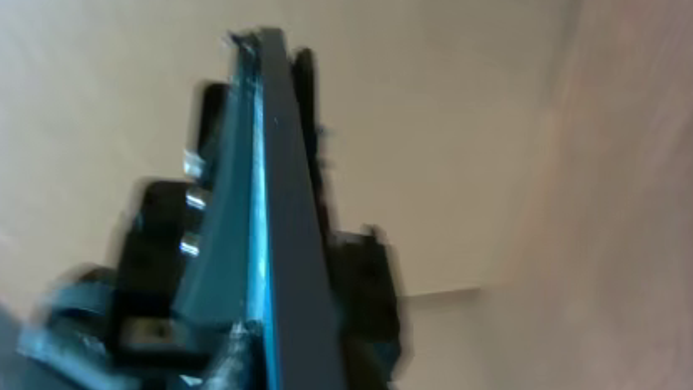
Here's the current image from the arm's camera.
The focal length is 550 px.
**I'd like to know the distance between the point at (625, 277) and the point at (22, 159). Measure in metres. No need to be exact.**
Around 0.59 metres

**What's nearer the camera in this picture, the point at (625, 277) or the point at (497, 118)?**
The point at (625, 277)

**Which of the point at (64, 248) and the point at (569, 69) is the camera farther from?**
The point at (64, 248)

**Could you work out the distance between the point at (618, 273) and the point at (569, 69), in metres? No need to be exact.**
Around 0.19 metres

